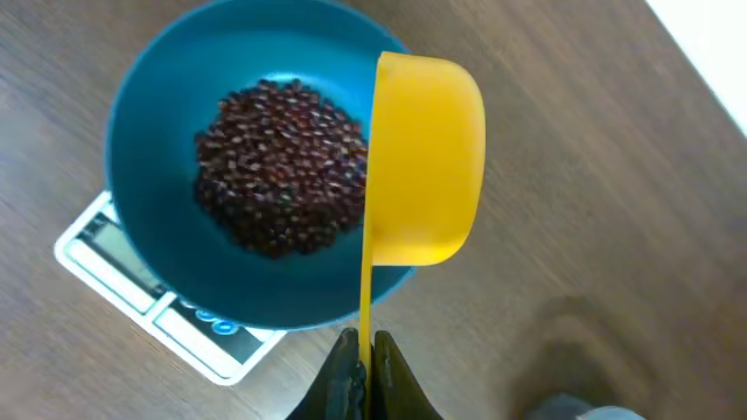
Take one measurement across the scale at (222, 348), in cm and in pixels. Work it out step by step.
Physical span ≈ 15.5 cm
Edge pixels: (75, 220), (256, 363)
Apparent span = sqrt((256 - 75)^2 + (363 - 220)^2) = 231 px
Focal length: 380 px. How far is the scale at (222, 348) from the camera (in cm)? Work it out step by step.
Depth = focal length * physical span / apparent span = 380 * 15.5 / 231 = 25.5 cm
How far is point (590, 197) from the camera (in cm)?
34.0
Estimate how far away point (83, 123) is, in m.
0.260
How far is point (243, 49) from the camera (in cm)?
21.5
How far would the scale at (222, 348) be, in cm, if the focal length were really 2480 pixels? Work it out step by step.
Depth = focal length * physical span / apparent span = 2480 * 15.5 / 231 = 166.4 cm
